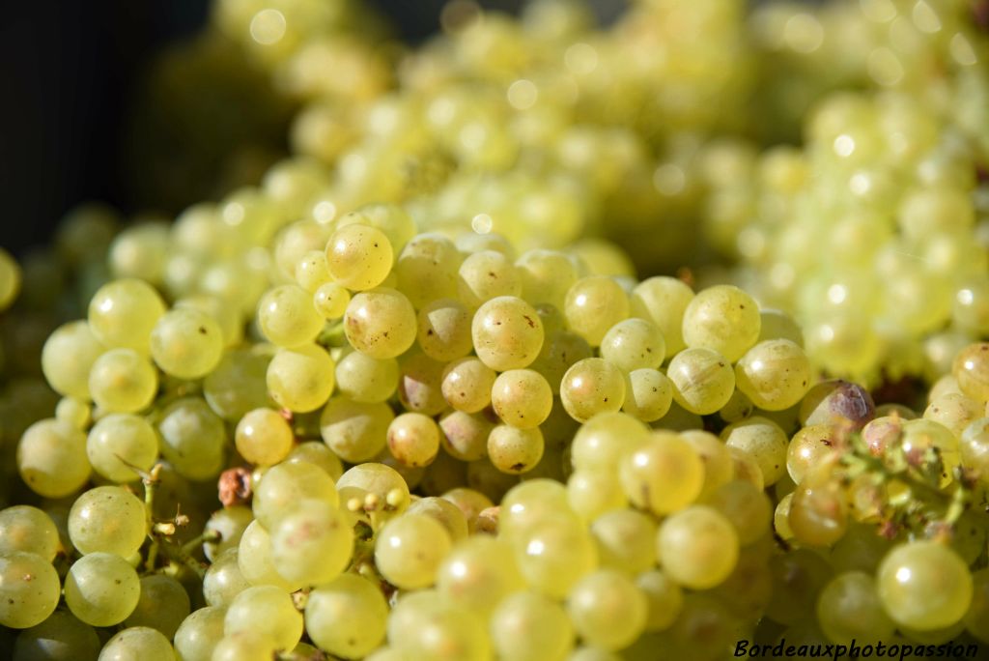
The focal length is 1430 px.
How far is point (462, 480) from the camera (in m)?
0.27
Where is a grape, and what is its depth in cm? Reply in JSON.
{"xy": [101, 589], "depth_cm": 24.6}
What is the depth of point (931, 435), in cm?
24.1
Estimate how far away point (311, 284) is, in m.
0.26
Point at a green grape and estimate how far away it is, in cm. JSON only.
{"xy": [662, 474], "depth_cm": 21.7}
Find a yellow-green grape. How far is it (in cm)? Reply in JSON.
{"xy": [923, 586], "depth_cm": 21.7}
